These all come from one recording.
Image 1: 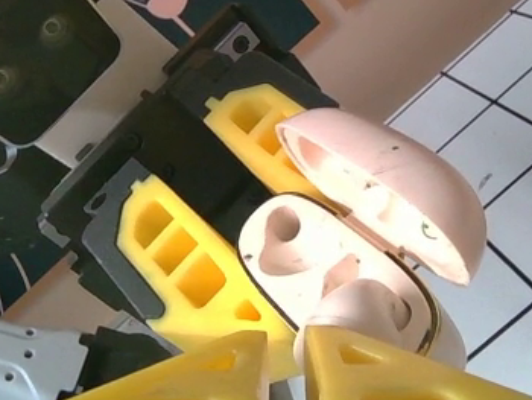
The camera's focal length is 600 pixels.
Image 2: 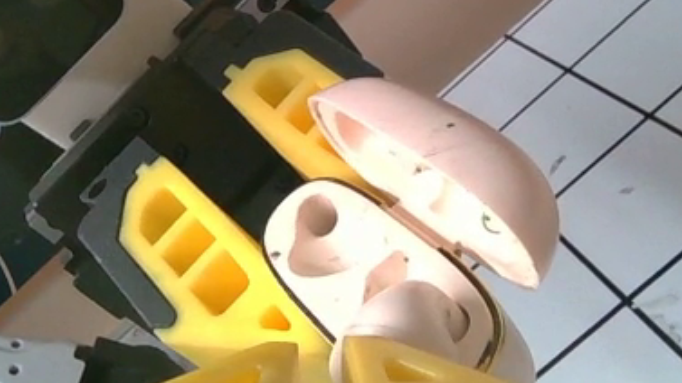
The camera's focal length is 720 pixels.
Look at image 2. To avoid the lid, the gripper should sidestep left.
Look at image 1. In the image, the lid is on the right.
